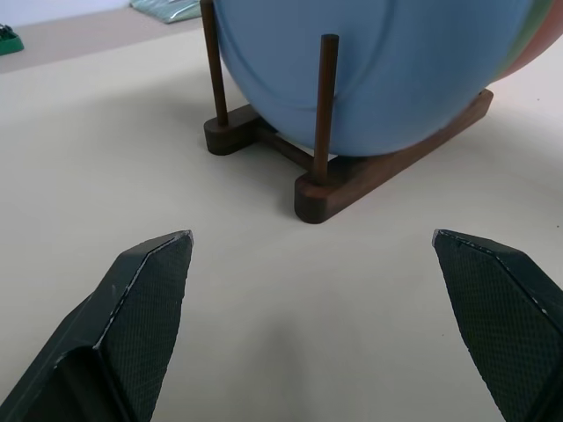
Who's farther from the camera here, the surface at (378, 68) or the dark wooden dish rack @ (386, 171)? Format: JSON Answer: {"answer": "dark wooden dish rack @ (386, 171)"}
how far away is the surface at (327, 289) from the surface at (325, 61)
I need it in mm. Format: JSON Answer: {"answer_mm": 98}
